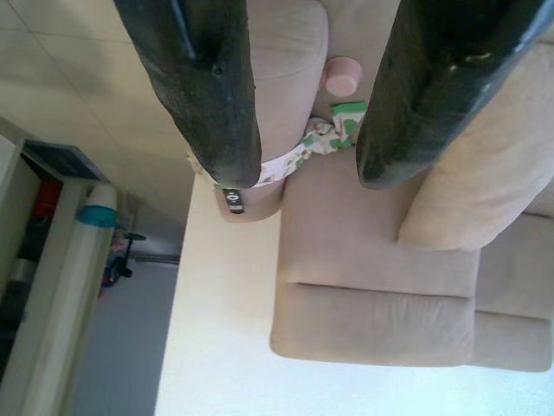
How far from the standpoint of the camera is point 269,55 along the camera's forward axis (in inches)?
21.18

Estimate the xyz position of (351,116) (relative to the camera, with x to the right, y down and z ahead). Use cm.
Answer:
(17.5, -23.8, 85.3)

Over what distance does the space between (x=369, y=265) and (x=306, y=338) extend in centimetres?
26.7

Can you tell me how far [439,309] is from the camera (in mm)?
1004

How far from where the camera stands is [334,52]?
0.691 m

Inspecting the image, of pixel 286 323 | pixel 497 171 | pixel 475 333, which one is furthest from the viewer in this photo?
pixel 475 333

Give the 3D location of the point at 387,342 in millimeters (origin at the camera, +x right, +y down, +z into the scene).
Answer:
(301, 360, 980)

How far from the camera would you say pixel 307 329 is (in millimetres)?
970

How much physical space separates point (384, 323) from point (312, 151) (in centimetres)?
52.3

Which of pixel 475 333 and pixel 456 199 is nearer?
pixel 456 199

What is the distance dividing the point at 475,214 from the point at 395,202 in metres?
0.215

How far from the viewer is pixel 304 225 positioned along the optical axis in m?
0.979

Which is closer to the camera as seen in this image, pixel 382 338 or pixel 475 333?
pixel 382 338

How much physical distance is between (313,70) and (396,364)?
84.0 centimetres

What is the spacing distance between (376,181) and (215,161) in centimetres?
4.5

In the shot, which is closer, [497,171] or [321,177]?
[497,171]

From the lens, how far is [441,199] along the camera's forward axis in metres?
0.832

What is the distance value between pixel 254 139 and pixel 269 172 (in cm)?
76.8

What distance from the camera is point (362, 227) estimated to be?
984 mm

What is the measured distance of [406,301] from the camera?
1001 mm

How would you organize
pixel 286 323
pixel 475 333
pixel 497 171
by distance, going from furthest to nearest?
1. pixel 475 333
2. pixel 286 323
3. pixel 497 171

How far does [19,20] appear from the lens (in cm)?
120.3

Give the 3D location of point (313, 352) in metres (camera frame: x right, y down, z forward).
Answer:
(0.094, 0.385, 0.975)
